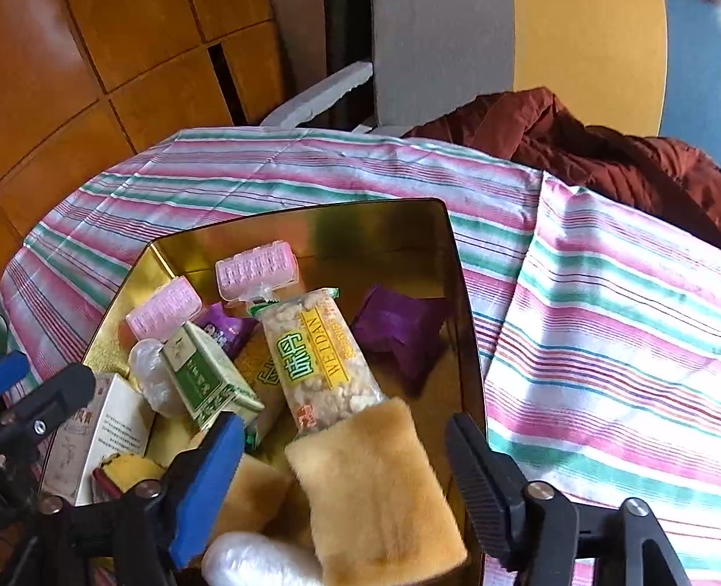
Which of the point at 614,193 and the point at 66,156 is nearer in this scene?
the point at 614,193

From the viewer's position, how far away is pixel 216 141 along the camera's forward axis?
22.84 inches

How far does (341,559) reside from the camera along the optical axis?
0.351 feet

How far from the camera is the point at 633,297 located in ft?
0.80

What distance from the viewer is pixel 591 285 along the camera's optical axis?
25.6 cm

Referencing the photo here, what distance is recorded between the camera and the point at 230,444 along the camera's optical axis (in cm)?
10.1

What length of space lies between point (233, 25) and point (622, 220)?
1243mm

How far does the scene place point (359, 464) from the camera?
0.416 feet

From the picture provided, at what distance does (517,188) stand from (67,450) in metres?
0.46

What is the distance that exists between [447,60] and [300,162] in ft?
1.96

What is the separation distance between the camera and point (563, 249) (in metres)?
0.30

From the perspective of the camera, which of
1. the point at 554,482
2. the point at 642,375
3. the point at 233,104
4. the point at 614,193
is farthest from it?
the point at 233,104

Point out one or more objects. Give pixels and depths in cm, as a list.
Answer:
- gold tin [468, 322]: 19.0 cm
- striped tablecloth [637, 334]: 21.9 cm

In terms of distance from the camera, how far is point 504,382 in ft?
0.71

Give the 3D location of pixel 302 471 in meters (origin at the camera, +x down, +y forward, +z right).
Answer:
(0.070, 0.128, -0.023)

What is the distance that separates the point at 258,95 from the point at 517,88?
86.6 cm

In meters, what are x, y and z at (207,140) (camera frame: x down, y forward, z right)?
(-0.295, 0.594, -0.283)

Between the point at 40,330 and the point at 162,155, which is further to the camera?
the point at 162,155
